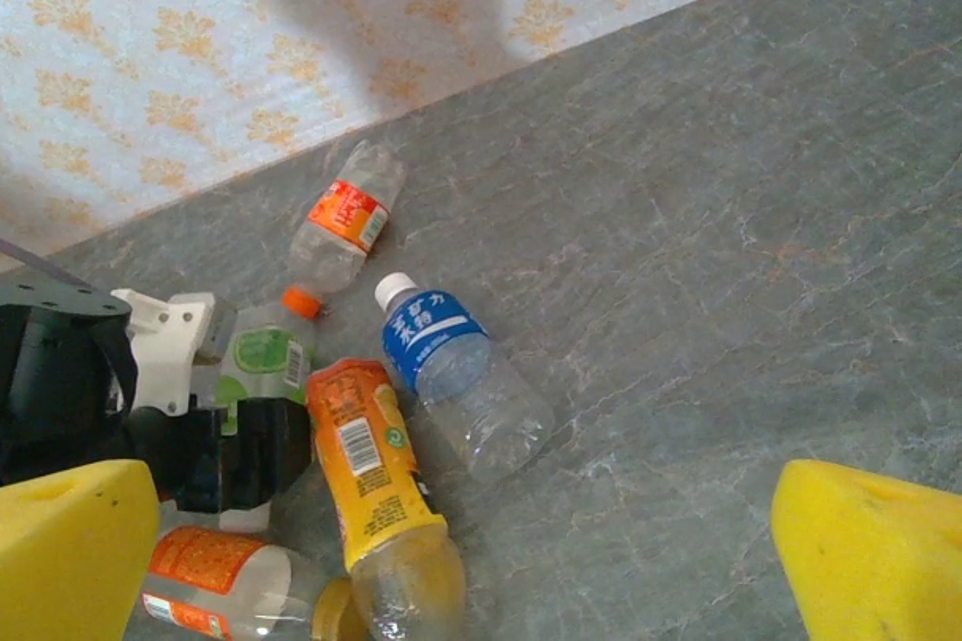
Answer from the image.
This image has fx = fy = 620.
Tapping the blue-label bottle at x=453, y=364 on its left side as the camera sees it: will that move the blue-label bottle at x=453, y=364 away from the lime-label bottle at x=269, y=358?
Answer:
yes
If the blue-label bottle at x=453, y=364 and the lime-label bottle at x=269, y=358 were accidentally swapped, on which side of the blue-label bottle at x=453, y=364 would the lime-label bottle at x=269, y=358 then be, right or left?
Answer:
right
